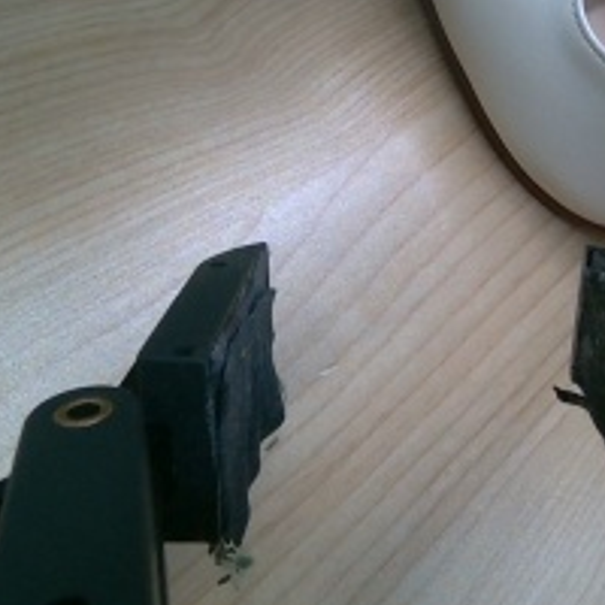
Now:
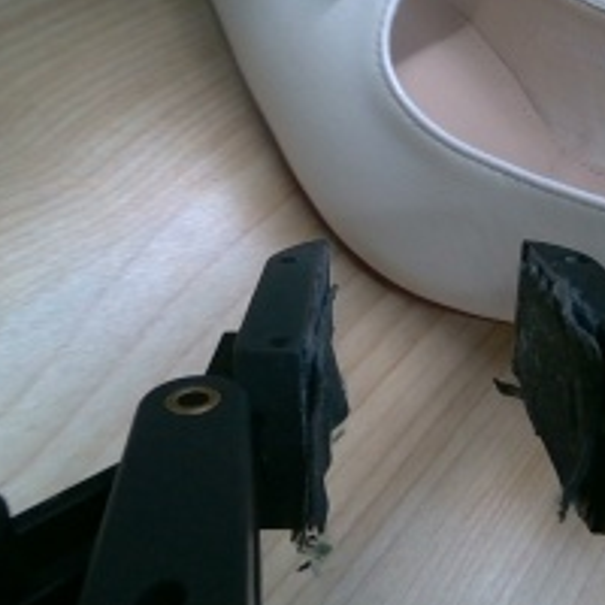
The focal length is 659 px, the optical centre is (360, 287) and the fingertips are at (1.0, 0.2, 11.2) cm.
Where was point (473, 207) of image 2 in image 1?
out of view
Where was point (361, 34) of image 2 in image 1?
out of view
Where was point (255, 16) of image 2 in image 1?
out of view
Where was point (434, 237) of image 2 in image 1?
out of view
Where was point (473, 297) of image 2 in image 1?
out of view
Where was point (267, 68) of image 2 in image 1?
[470, 18]
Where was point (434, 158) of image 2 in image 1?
out of view
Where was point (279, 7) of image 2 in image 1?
out of view
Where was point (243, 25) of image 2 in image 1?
out of view
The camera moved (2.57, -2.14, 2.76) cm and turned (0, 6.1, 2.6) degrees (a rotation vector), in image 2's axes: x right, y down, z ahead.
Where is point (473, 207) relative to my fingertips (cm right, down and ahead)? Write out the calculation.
Match in image 1: out of view, so can't triangulate
Depth by eye ≈ 12.1 cm
Right of the camera = (x − centre x) × depth ÷ focal length = (473 − 360) × 12.1 ÷ 659 = 2.1 cm
Down from the camera = (y − centre y) × depth ÷ focal length = (207 − 287) × 12.1 ÷ 659 = -1.5 cm
From the fingertips = (right, down, depth) − fingertips = (2.1, -1.5, 12.1) − (1.0, 0.2, 11.2) = (1.1, -1.7, 0.9) cm
Is that point where the fingertips would close? maybe
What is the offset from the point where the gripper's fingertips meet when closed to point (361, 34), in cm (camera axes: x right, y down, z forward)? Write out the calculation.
Match in image 1: out of view, so can't triangulate
Depth by eye ≈ 12.3 cm
Right of the camera = (x − centre x) × depth ÷ focal length = (361 − 360) × 12.3 ÷ 659 = 0.0 cm
Down from the camera = (y − centre y) × depth ÷ focal length = (34 − 287) × 12.3 ÷ 659 = -4.7 cm
From the fingertips = (right, down, depth) − fingertips = (0.0, -4.7, 12.3) − (1.0, 0.2, 11.2) = (-1.0, -4.9, 1.1) cm
Is that point where the fingertips would close? no
